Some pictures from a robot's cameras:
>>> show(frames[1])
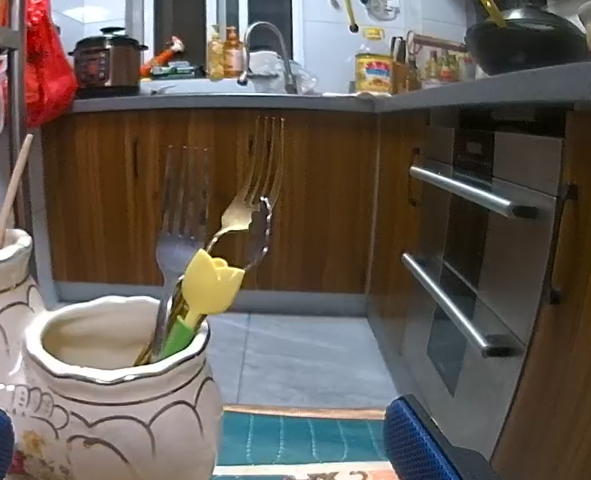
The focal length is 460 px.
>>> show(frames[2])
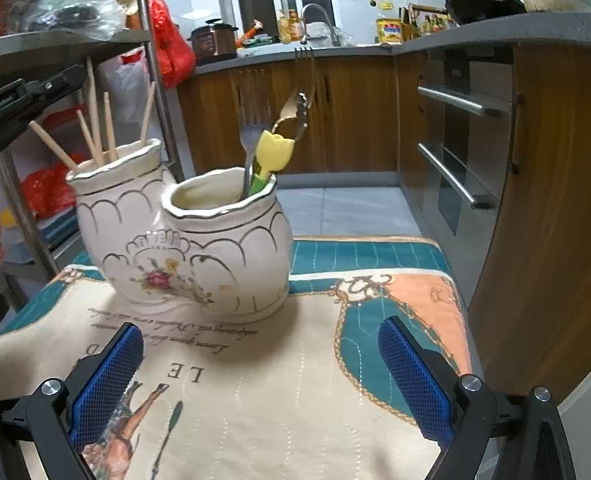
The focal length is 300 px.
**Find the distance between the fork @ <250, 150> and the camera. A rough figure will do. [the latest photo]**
21 cm

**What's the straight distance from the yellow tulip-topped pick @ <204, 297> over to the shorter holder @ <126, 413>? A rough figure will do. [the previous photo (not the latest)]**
6 cm

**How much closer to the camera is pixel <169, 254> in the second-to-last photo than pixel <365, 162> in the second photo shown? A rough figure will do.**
135 cm

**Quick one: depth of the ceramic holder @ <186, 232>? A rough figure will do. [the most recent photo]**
17 cm

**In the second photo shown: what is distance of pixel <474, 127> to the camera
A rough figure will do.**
58 cm

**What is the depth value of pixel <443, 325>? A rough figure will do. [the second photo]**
19 cm

